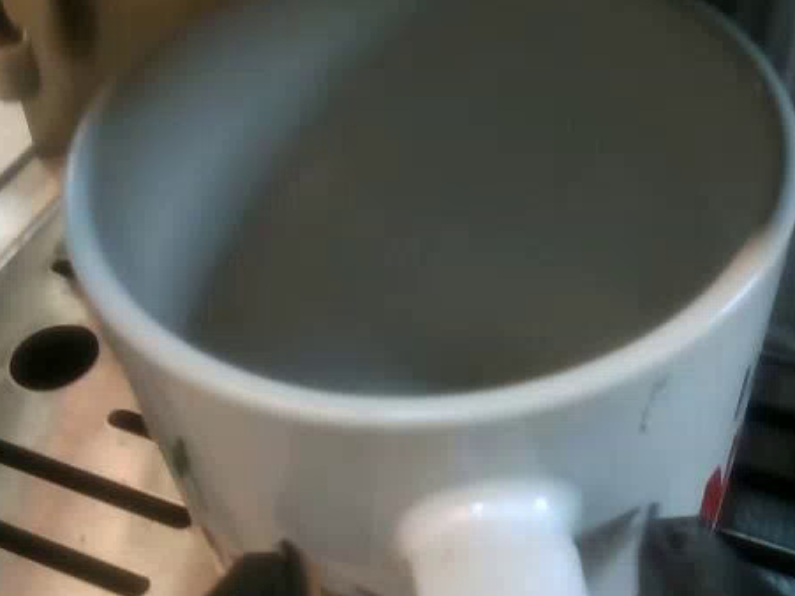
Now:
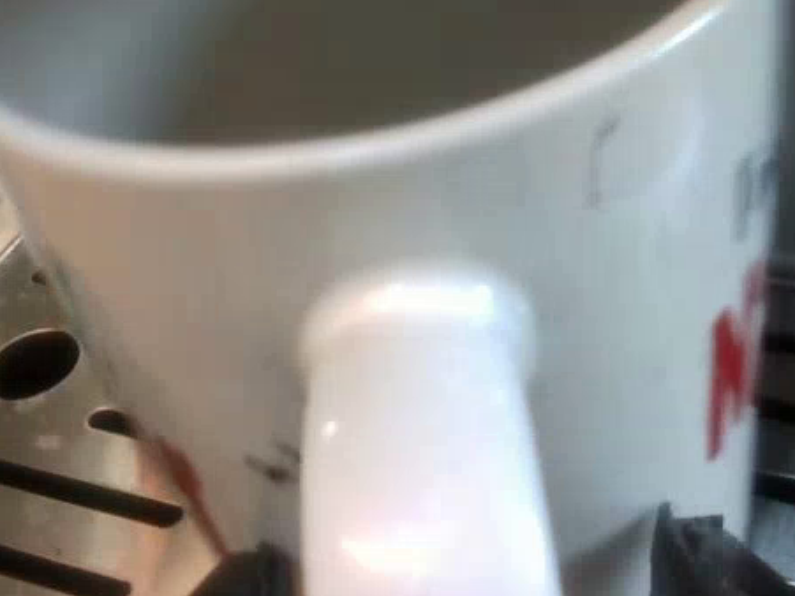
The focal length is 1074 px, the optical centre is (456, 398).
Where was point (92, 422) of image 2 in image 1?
[111, 420]
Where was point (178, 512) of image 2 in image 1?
[185, 512]
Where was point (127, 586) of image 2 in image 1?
[146, 581]
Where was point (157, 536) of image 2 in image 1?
[171, 536]
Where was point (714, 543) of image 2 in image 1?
on the gripper
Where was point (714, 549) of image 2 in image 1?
on the gripper
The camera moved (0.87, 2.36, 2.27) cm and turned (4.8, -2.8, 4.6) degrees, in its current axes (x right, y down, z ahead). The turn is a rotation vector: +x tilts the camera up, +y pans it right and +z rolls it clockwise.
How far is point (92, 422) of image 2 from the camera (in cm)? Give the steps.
Same point in image 1: (111, 420)
Lens distortion: small
Without the rotation = (111, 420) rotated by (-4.8, 2.8, -4.6) degrees = (172, 535)
Parallax in y = 535 - 422 = 113 px
Pixels from centre = 535 - 398 = 137 px
Depth = (focal length · move down - pixels from centre · move ahead) / parallax = (1074 · 2.36 - 137 · 2.27) / 113 = (2534.64 - 310.99) / 113 = 2223.65 / 113 = 19.7 cm
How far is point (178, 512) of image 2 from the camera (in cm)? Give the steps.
Same point in image 1: (185, 512)
Lens distortion: small
Without the rotation = (185, 512) rotated by (-4.8, 2.8, -4.6) degrees = (251, 622)
Parallax in y = 622 - 512 = 110 px
Pixels from centre = 622 - 398 = 224 px
Depth = (focal length · move down - pixels from centre · move ahead) / parallax = (1074 · 2.36 - 224 · 2.27) / 110 = (2534.64 - 508.48) / 110 = 2026.16 / 110 = 18.4 cm
